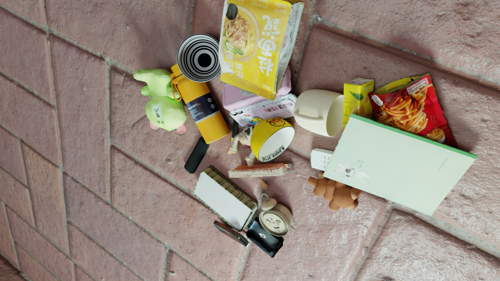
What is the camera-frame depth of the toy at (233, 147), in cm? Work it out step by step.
Edge pixels: (249, 127), (249, 166)
Physical span across the view ≈ 10.5 cm
Apparent span = 166 - 127 = 39 px
Focal length ≈ 360 px
Depth = focal length * physical span / apparent span = 360 * 10.5 / 39 = 96.9 cm
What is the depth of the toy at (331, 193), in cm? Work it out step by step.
Edge pixels: (307, 181), (357, 205)
Physical span across the view ≈ 13.9 cm
Apparent span = sqrt((357 - 307)^2 + (205 - 181)^2) = 55 px
Depth = focal length * physical span / apparent span = 360 * 13.9 / 55 = 91.0 cm
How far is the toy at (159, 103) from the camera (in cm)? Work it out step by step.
Edge pixels: (157, 68), (179, 134)
Physical span across the view ≈ 20.6 cm
Apparent span = sqrt((179 - 157)^2 + (134 - 68)^2) = 70 px
Depth = focal length * physical span / apparent span = 360 * 20.6 / 70 = 105.9 cm
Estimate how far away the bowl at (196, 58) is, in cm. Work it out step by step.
Edge pixels: (198, 33), (198, 82)
Physical span across the view ≈ 12.6 cm
Apparent span = 82 - 33 = 49 px
Depth = focal length * physical span / apparent span = 360 * 12.6 / 49 = 92.6 cm
